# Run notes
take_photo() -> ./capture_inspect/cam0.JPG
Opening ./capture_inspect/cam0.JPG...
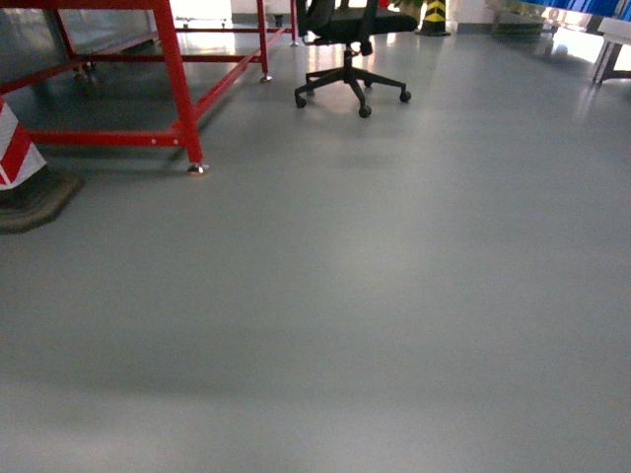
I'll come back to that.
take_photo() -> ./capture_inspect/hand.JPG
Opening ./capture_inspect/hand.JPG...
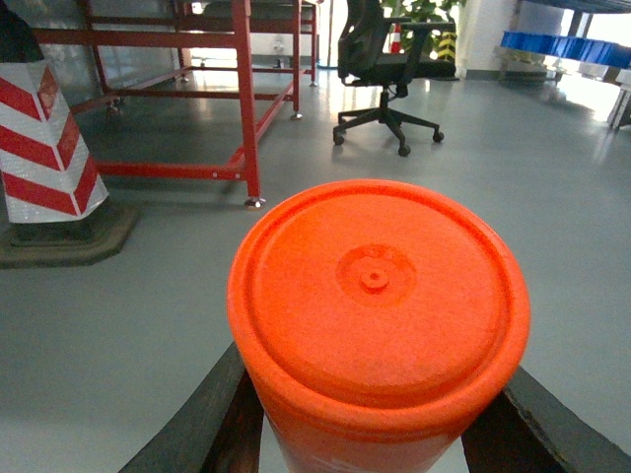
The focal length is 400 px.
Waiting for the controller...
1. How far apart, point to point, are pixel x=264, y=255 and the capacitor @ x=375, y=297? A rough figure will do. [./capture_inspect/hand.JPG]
My estimate is 20 mm.
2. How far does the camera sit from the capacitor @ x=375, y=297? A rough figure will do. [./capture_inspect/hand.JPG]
Around 65 mm.
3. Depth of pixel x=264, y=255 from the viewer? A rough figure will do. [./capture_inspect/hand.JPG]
Depth: 67 mm.
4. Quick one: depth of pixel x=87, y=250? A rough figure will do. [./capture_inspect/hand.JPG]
Roughly 1154 mm from the viewpoint.
